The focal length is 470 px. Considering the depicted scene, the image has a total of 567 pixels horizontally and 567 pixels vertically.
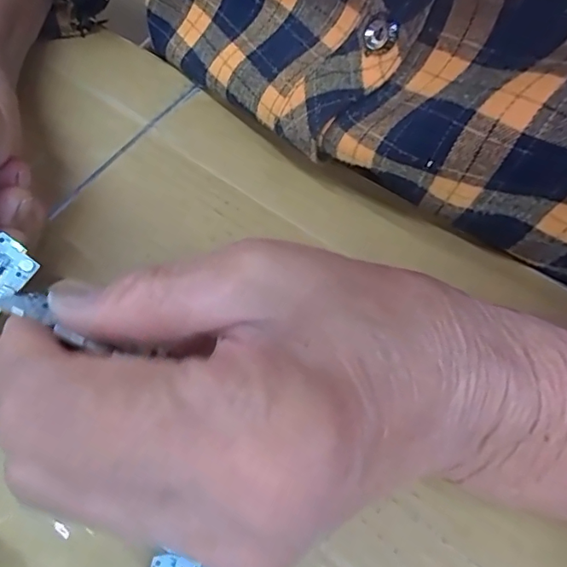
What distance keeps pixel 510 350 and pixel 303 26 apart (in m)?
0.165

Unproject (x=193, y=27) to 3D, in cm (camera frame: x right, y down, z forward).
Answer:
(-5.1, -13.7, 24.8)

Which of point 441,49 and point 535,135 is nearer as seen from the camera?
point 535,135

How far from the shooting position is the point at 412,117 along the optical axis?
0.185 metres

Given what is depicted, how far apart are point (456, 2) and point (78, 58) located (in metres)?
0.199

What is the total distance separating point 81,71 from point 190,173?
0.331 feet

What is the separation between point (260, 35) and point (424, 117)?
0.096m

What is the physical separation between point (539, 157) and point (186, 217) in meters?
0.136

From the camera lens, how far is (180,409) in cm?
8.2

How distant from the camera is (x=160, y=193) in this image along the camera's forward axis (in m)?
0.222

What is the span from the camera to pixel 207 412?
0.082 meters

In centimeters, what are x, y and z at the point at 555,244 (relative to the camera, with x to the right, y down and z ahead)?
(9.8, -1.5, 19.8)

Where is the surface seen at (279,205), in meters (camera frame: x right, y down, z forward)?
(-0.005, -0.038, 0.229)

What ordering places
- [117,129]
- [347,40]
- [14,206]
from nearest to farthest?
[14,206]
[347,40]
[117,129]

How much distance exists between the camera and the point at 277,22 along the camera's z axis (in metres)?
0.224

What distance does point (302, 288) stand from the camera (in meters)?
0.111

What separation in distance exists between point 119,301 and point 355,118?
0.129 m

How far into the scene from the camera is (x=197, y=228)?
21.6 cm

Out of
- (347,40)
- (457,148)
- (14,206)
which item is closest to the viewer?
(14,206)

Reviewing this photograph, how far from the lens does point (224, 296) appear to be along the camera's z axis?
115 mm

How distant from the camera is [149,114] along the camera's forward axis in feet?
0.801

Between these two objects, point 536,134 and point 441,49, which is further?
point 441,49

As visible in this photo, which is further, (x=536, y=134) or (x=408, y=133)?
(x=408, y=133)
